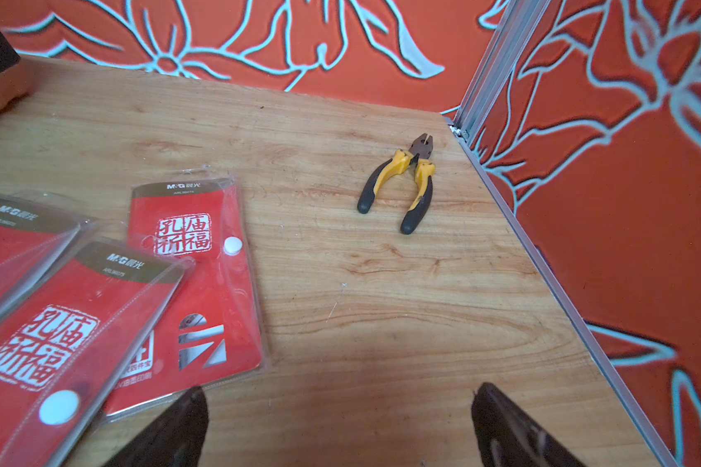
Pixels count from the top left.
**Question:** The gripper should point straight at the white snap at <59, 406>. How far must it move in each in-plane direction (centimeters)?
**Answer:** 13 cm left; 3 cm down.

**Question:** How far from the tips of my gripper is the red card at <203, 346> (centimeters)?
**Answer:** 11 cm.

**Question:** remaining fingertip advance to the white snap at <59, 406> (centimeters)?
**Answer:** 2 cm.

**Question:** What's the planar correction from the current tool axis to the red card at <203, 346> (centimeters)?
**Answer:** 8 cm left; 4 cm down.

